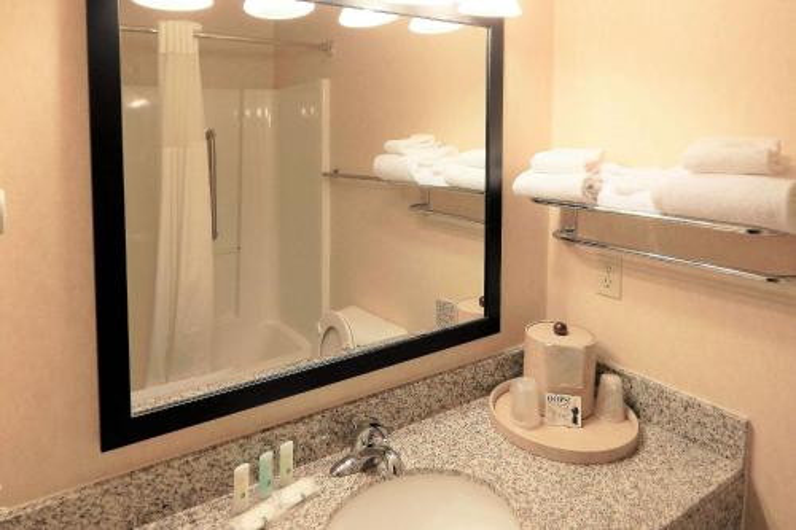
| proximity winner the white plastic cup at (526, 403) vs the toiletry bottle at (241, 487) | the toiletry bottle |
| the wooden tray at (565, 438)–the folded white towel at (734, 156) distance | 0.66 metres |
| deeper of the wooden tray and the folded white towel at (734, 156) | the wooden tray |
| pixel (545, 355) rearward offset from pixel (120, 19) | 0.40 metres |
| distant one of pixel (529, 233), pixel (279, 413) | pixel (529, 233) |
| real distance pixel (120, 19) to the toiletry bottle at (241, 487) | 0.83 metres |
